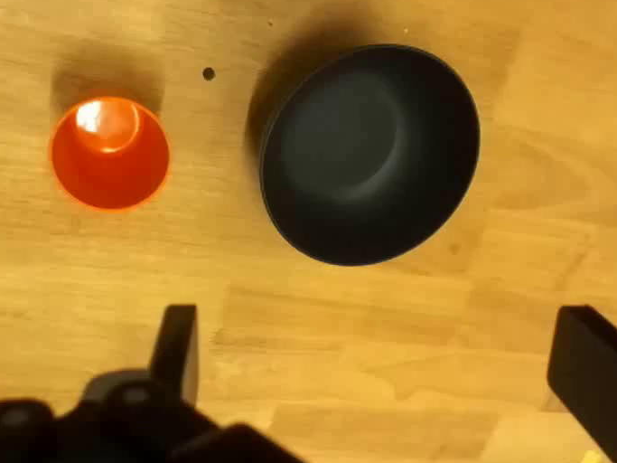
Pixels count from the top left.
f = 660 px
The bowl — depth?
1. 55.9 cm
2. 91.9 cm
3. 151.0 cm
=> 1
Does the width of the bowl exceed 32 cm?
1. No
2. Yes
=> 1
Compute the depth of the cup in camera coordinates.
1. 102.3 cm
2. 24.9 cm
3. 207.3 cm
4. 50.5 cm
=> 4
